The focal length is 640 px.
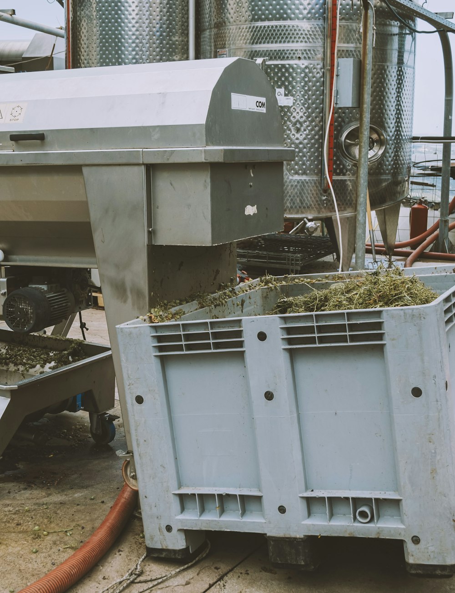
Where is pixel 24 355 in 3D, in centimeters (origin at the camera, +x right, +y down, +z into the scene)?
(-90, 26, 283)

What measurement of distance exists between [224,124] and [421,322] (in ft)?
2.84

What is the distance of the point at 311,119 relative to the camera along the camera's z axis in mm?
3980

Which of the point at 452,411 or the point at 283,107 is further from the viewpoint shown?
the point at 283,107

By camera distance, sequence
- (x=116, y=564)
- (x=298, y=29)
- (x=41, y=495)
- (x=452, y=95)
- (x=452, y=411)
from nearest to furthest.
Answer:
(x=452, y=411) → (x=116, y=564) → (x=41, y=495) → (x=298, y=29) → (x=452, y=95)

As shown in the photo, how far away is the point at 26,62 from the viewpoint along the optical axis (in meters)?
6.61

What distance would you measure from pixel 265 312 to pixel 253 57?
2.32 metres

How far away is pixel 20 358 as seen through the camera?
280cm

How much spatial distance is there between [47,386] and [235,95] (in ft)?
4.22

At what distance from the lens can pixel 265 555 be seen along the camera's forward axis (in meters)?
1.89

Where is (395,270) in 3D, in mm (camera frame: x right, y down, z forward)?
(539, -83, 2051)

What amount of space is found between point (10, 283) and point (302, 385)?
1305 millimetres

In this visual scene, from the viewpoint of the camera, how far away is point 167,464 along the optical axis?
1.77 m

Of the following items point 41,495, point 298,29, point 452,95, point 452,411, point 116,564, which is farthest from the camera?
point 452,95

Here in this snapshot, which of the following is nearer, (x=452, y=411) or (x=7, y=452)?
(x=452, y=411)

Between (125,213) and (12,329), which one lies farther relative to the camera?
(12,329)

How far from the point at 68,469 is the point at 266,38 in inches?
112

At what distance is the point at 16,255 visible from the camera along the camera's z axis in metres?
2.38

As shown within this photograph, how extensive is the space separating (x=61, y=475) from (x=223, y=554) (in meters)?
0.87

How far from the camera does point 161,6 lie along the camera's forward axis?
163 inches

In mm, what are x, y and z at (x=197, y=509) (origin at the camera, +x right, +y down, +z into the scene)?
(-82, 585, 1758)

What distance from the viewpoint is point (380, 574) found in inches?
69.7

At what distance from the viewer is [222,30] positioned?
410cm
